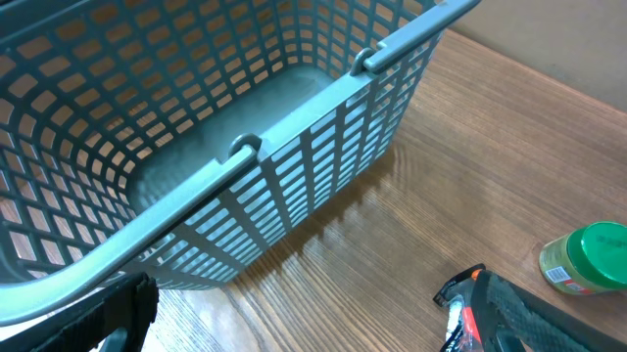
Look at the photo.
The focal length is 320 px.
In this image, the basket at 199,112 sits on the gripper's left.
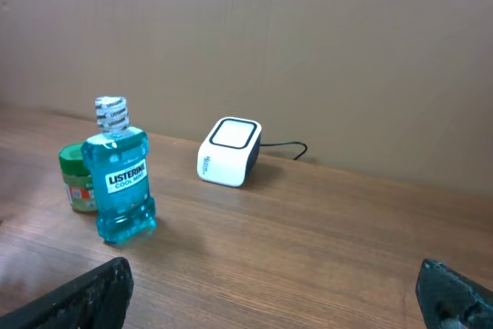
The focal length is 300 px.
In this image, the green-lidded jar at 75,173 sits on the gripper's left.
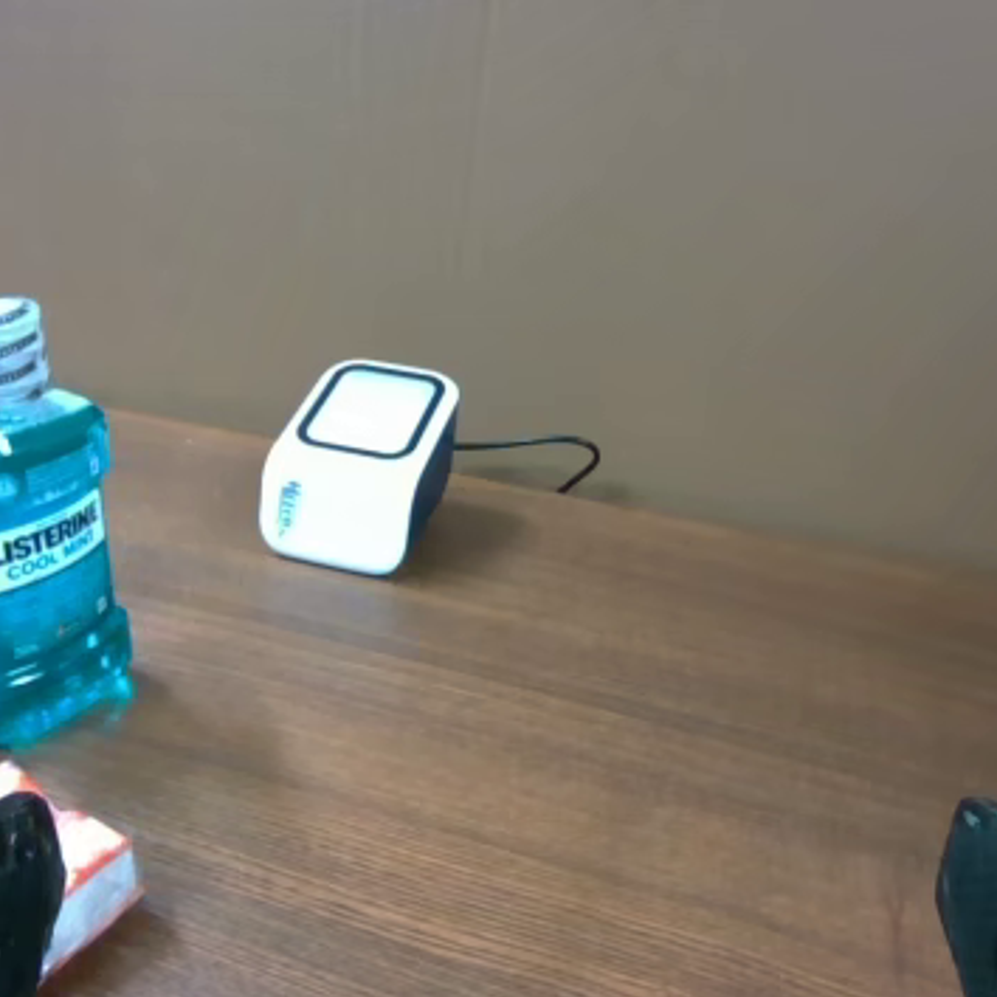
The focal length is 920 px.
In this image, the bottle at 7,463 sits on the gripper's left.
